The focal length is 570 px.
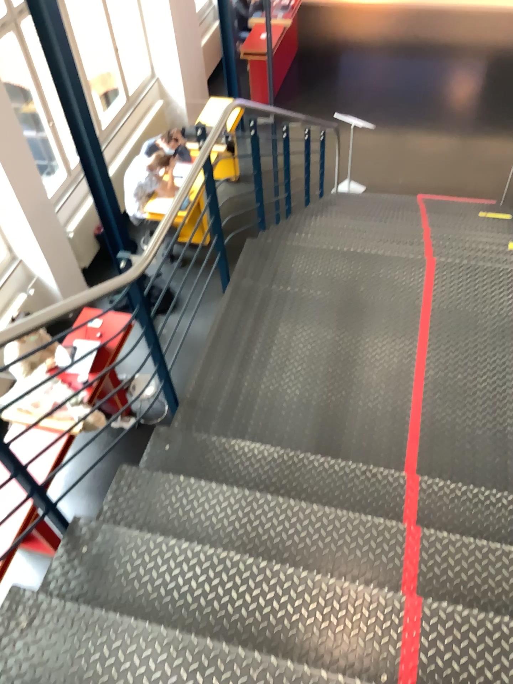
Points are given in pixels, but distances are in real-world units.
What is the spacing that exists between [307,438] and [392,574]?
85cm

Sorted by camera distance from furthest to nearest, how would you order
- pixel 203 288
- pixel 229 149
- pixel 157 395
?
pixel 229 149
pixel 203 288
pixel 157 395

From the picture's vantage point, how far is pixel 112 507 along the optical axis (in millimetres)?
2098

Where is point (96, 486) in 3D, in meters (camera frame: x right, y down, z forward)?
(-0.61, 0.58, 2.19)

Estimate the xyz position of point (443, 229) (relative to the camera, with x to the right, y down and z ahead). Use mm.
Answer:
(1410, -787, 4281)

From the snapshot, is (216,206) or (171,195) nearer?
(171,195)

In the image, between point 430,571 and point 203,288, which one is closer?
point 430,571

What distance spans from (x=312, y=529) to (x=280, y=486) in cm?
29

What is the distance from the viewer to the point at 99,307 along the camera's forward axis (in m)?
2.16

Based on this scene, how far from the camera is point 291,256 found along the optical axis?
11.5 ft

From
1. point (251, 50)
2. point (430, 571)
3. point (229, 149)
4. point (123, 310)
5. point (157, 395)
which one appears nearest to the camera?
point (430, 571)

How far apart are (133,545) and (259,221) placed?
8.45 ft

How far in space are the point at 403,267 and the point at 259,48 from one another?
1867 millimetres

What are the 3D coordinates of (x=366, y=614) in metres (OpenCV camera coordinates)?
(0.33, 0.83, 1.69)

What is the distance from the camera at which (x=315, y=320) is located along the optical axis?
315 centimetres

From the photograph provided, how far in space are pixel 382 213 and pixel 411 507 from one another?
303 cm

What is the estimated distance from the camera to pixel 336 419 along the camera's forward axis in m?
2.71

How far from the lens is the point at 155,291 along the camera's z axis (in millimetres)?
2475

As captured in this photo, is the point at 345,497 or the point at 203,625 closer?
the point at 203,625

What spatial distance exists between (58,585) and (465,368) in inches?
81.5

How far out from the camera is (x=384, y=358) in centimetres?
295

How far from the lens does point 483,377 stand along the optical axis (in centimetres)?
279

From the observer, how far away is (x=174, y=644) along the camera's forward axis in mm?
1508
